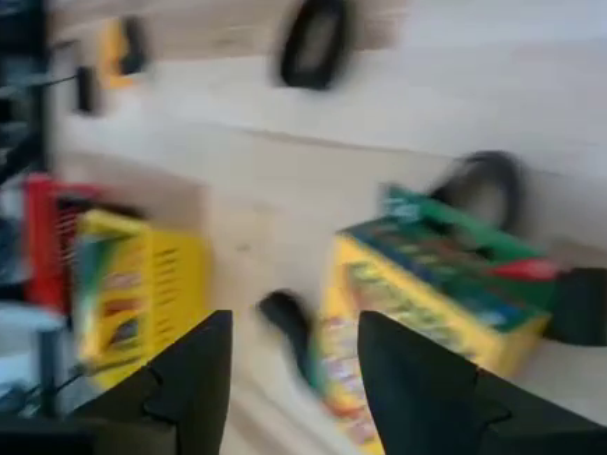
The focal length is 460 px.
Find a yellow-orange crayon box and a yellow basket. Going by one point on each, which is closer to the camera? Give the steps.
Yellow-orange crayon box: pixel (402, 275), depth: about 16.3 cm
Yellow basket: pixel (145, 288), depth: about 30.5 cm
Depths: 16.3 < 30.5
Closer: yellow-orange crayon box
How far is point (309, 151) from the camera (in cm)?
25.2
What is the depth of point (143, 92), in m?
0.401
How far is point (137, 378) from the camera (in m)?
0.071
